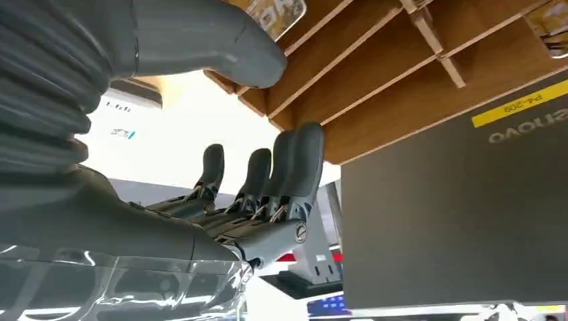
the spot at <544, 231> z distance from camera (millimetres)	181
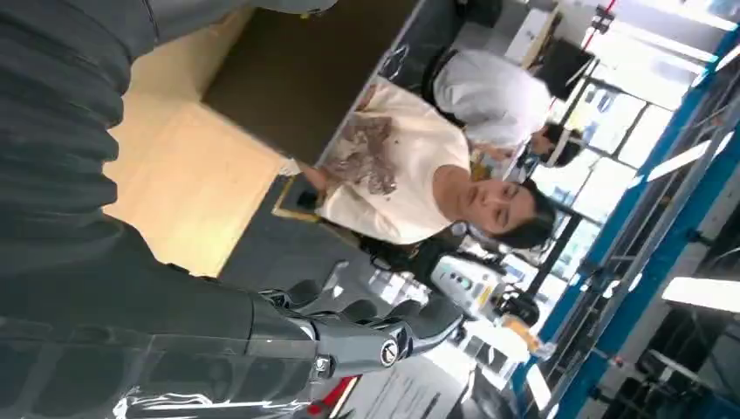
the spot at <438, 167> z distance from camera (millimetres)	1016
